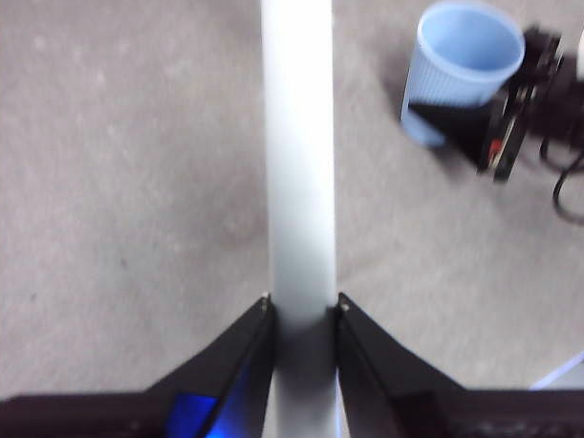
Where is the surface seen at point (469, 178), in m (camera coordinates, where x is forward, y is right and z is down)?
(0.417, 0.172, -0.039)

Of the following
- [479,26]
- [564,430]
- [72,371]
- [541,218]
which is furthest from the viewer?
[541,218]

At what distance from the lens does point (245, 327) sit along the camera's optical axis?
106mm

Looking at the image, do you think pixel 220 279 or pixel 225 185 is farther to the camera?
pixel 225 185

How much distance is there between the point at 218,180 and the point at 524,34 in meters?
0.296

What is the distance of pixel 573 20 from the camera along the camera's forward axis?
50.5 cm

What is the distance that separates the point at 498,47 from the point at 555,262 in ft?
0.641

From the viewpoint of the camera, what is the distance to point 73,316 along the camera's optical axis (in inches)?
14.02

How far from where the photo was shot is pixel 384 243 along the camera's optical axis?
38.8cm

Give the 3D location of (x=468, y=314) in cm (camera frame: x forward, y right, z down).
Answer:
(36.5, 15.0, 8.1)

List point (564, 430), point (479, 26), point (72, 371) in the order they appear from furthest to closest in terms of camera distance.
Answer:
point (479, 26) > point (72, 371) > point (564, 430)

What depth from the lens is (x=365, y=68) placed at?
1.531ft

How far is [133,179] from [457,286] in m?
0.306

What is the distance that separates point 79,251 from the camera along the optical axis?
37.7 cm

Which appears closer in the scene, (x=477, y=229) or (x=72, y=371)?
(x=72, y=371)

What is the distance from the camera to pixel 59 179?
403 millimetres

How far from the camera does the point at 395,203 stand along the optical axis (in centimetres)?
40.4

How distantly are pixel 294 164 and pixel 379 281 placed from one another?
0.281 metres

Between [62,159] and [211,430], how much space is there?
1.318 ft

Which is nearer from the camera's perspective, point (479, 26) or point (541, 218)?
point (479, 26)

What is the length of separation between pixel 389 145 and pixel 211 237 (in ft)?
0.640

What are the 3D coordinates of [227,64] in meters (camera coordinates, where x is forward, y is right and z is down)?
(0.462, -0.068, -0.163)

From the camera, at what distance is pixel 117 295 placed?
0.363 m
